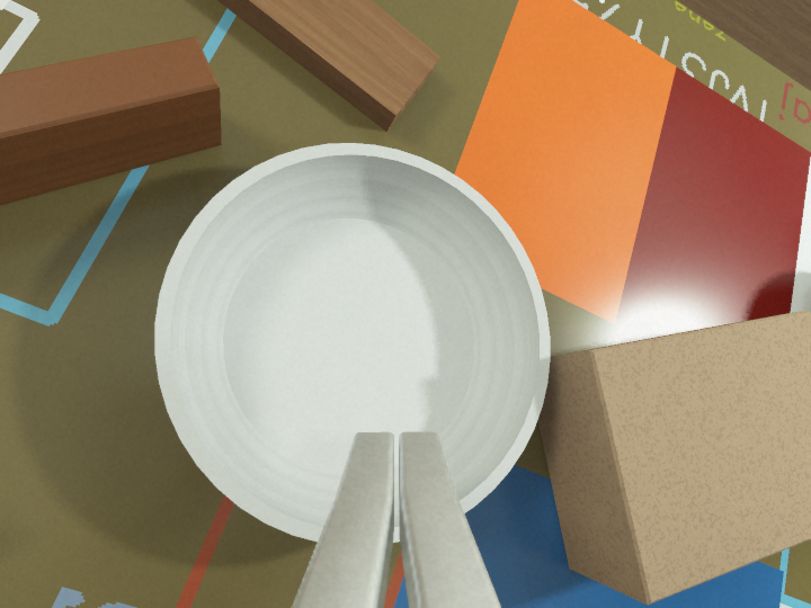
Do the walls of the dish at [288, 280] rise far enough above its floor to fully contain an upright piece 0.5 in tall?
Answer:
Yes.
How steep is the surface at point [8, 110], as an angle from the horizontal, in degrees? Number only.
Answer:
0
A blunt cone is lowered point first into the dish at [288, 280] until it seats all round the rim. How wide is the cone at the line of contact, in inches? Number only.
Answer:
4.0
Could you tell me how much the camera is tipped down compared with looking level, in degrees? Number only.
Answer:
69
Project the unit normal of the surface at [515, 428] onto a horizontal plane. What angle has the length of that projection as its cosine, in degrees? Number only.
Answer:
7
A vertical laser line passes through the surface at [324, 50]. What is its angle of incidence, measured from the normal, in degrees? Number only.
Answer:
1
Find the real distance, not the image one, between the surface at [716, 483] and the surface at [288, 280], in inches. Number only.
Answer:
5.5
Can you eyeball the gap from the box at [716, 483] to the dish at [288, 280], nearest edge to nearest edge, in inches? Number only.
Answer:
0.2
